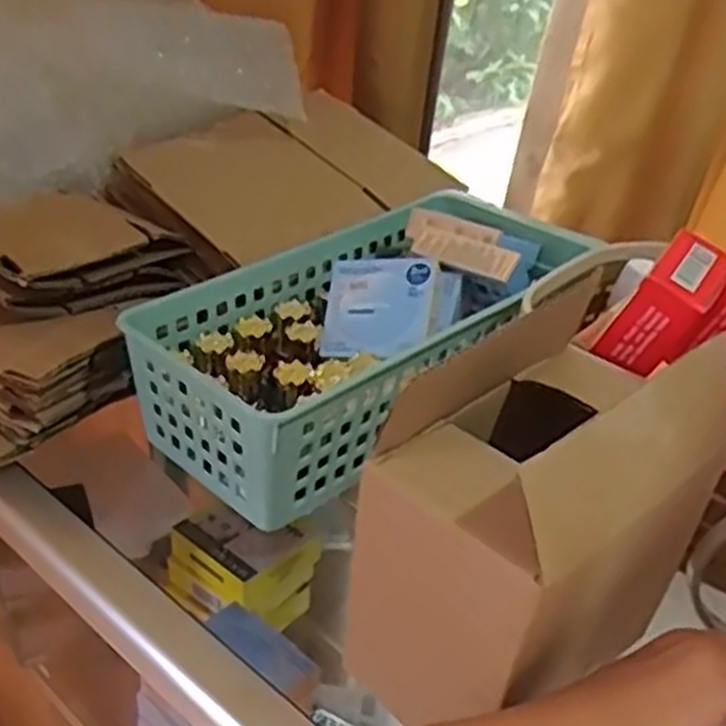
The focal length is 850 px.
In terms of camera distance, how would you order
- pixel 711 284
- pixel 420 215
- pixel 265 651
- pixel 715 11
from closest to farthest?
pixel 711 284 → pixel 265 651 → pixel 420 215 → pixel 715 11

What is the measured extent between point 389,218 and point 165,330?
192 millimetres

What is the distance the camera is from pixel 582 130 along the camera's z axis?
3.680 ft

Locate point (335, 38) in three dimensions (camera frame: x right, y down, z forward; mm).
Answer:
(-32, -294, 849)

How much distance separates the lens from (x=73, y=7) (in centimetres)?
59.9

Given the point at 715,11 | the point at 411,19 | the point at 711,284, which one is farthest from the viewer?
the point at 715,11

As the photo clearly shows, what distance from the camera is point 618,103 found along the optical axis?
3.605 ft

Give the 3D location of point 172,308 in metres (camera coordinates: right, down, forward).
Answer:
(-0.112, -0.031, 0.496)

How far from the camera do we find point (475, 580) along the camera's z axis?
1.008ft

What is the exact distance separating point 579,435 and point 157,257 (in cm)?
34.3

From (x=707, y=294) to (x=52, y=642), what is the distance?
474 millimetres

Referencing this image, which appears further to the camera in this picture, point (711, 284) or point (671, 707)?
point (711, 284)

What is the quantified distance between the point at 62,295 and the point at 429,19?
0.439 m

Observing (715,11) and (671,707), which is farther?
(715,11)

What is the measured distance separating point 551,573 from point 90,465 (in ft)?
2.044

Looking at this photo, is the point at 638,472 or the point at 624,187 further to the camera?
the point at 624,187

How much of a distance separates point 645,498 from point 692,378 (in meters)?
0.047

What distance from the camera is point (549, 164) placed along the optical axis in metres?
1.150

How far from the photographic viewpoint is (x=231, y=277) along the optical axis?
52.2 centimetres

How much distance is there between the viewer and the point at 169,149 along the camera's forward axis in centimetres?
62.2

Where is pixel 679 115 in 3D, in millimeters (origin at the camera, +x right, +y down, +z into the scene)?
(371, -287, 1160)

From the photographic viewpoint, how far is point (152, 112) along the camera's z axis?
0.615 m

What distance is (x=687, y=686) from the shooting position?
10.25 inches
